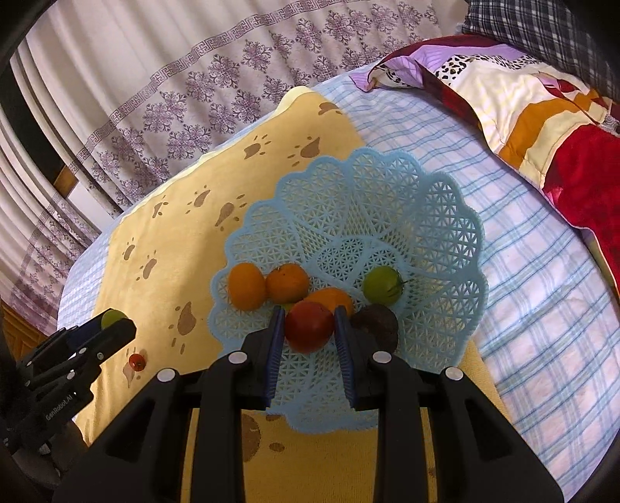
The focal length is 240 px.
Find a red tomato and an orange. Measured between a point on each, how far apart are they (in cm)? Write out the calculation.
Red tomato: at (309, 324), depth ~ 11.6 cm
Orange: at (246, 281), depth ~ 19.1 cm
Offset across the image ~ 5.2 cm
Depth offset = 19.1 - 11.6 = 7.5 cm
Straight-line distance = sqrt(offset across the image**2 + depth offset**2) = sqrt(5.2**2 + 7.5**2) = 9.1 cm
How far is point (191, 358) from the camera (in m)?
0.23
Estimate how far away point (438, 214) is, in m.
0.15
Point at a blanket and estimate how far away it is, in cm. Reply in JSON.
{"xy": [166, 248], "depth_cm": 37.2}
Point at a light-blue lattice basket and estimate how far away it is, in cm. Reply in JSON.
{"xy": [339, 219], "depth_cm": 22.5}
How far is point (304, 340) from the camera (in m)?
0.12
